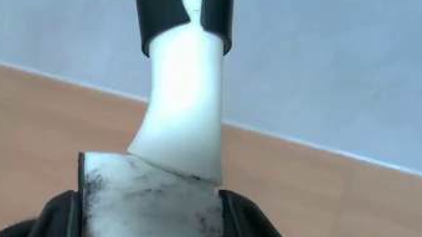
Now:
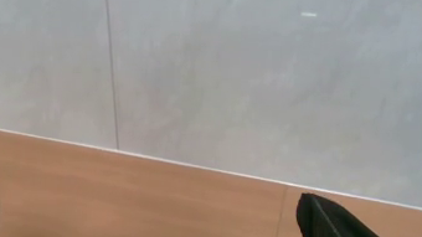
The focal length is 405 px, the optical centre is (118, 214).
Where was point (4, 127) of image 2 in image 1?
[50, 72]
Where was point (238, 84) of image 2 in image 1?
[318, 39]
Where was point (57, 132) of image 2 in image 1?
[106, 81]
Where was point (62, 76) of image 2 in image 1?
[117, 18]
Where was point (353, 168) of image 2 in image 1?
out of view
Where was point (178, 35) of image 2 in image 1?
out of view
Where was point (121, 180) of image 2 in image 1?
hidden
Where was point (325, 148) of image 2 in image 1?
[410, 120]
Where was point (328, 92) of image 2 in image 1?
out of view
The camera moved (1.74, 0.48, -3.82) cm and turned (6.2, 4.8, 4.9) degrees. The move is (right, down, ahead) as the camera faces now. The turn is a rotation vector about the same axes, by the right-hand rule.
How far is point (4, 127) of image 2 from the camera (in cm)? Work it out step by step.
Same point in image 1: (50, 72)
Lens distortion: small
Corrected for the turn = (50, 72) rotated by (-6.2, -4.8, -4.9) degrees = (7, 125)
Disparity in x = 7 − 4 = 3 px, too small to triangulate
Estimated depth ≈ 85.4 cm
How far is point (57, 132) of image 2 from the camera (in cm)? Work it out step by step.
Same point in image 1: (106, 81)
Lens distortion: small
Corrected for the turn = (106, 81) rotated by (-6.2, -4.8, -4.9) degrees = (63, 130)
Disparity in x = 63 − 57 = 6 px, too small to triangulate
Estimated depth ≈ 80.4 cm
